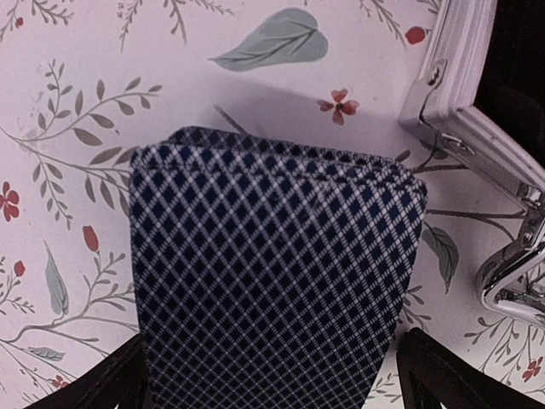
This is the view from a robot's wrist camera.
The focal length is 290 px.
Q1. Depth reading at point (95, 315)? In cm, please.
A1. 9.3 centimetres

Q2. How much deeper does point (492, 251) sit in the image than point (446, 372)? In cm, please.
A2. 2.5 centimetres

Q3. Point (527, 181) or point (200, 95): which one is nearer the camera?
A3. point (527, 181)

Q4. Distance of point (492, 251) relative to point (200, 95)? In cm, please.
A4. 11.6 centimetres

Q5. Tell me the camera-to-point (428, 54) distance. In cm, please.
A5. 7.4 centimetres

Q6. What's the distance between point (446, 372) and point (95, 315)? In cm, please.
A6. 12.2 centimetres

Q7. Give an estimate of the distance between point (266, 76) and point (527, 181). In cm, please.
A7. 7.9 centimetres

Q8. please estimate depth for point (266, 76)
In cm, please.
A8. 7.9 centimetres

